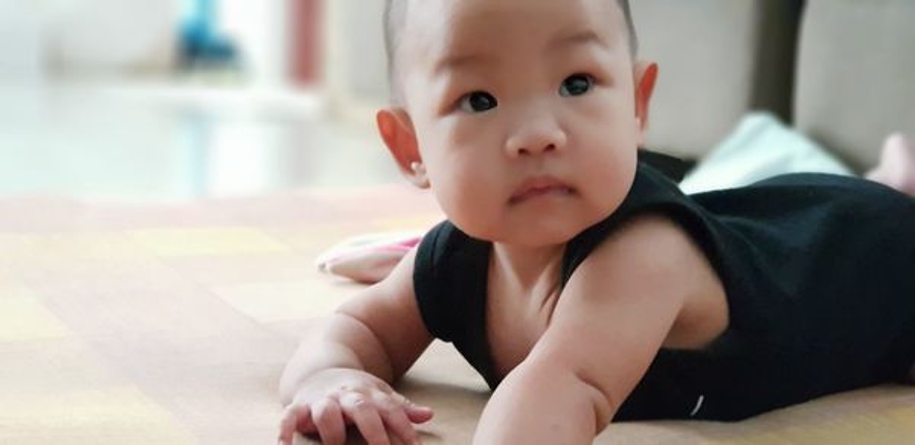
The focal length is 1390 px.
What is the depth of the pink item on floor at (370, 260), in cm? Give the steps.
Opposite edges: (318, 257), (415, 248)
True span ≈ 8.5 cm
Span in the image = √((415 − 318)² + (257 − 248)²) = 97 px
Distance from the camera = focal length × true span ÷ span in the image = 1390 × 8.5 ÷ 97 = 121.8 cm
